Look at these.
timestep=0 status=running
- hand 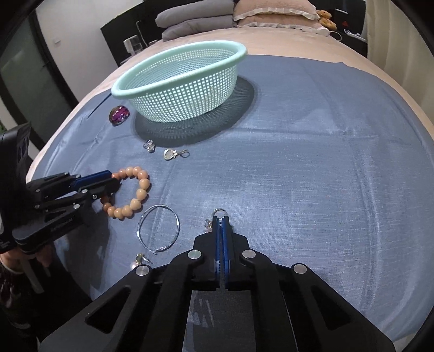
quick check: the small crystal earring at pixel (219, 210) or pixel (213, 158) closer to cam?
the small crystal earring at pixel (219, 210)

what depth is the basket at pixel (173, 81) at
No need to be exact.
14 cm

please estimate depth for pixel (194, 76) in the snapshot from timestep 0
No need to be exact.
14 cm

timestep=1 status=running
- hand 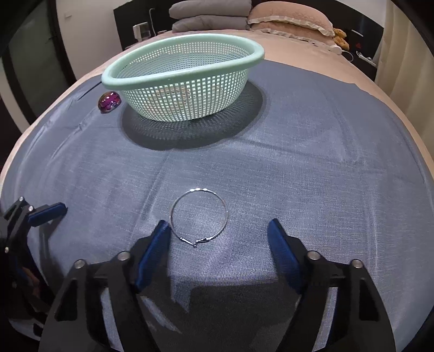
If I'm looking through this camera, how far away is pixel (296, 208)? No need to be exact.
12 cm

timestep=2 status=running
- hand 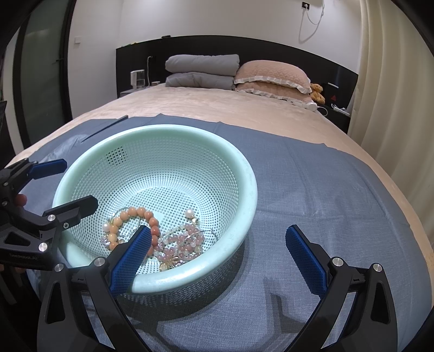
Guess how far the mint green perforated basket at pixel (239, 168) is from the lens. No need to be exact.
16 cm

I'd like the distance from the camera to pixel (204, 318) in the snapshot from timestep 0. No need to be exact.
10 cm

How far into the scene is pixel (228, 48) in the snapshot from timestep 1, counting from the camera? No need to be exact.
20 cm

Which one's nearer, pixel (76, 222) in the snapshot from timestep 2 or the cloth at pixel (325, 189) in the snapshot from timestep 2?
pixel (76, 222) in the snapshot from timestep 2

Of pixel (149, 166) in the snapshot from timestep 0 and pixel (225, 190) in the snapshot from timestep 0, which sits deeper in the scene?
pixel (149, 166) in the snapshot from timestep 0

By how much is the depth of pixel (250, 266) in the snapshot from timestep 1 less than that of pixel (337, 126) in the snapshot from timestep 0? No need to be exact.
6 cm

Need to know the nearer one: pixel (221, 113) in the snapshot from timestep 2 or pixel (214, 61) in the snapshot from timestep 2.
pixel (221, 113) in the snapshot from timestep 2

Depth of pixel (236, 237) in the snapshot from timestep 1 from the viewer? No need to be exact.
11 cm

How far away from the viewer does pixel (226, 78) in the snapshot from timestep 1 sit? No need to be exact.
13 cm

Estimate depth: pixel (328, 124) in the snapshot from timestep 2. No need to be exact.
75 cm

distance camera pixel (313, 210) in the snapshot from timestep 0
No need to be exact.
12 cm

